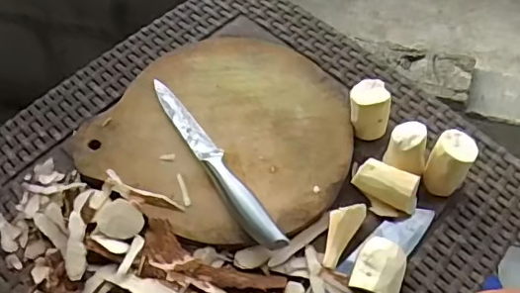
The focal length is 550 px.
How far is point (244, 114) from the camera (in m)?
0.541
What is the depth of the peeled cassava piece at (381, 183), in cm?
51.7
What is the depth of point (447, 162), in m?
0.501
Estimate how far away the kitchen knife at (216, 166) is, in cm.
51.6
